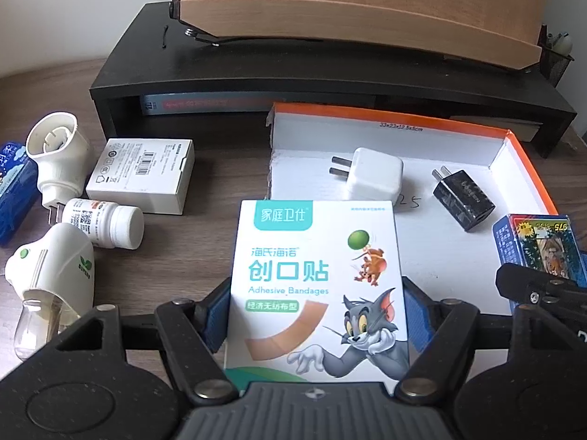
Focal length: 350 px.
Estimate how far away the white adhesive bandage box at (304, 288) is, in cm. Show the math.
Real size ≈ 6.5 cm
Endpoints: (231, 285), (403, 294)
Size in the image = √((403 − 231)² + (294 − 285)²) = 172 px
Distance = focal length × real size ÷ size in the image = 350 × 6.5 ÷ 172 = 13.2 cm
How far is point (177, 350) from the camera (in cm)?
7.3
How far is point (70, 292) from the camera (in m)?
0.155
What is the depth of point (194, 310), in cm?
10.2
